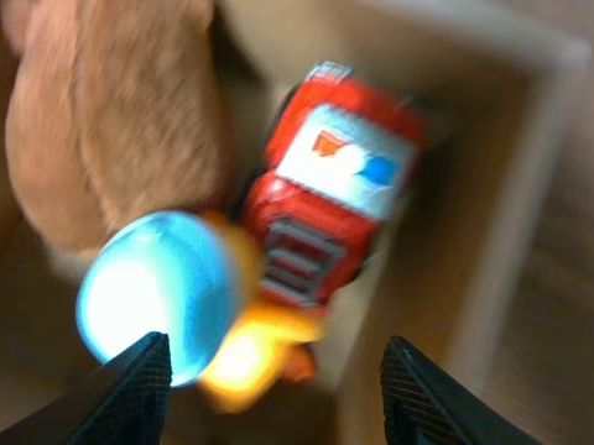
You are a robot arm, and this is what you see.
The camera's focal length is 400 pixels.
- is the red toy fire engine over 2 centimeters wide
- Yep
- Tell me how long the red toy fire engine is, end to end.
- Lengthwise, the red toy fire engine comes in at around 8.9 centimeters.
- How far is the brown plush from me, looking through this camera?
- The distance between the lens and the brown plush is 12.7 centimeters.
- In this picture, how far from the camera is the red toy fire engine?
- The distance from the camera to the red toy fire engine is 14.8 centimeters.
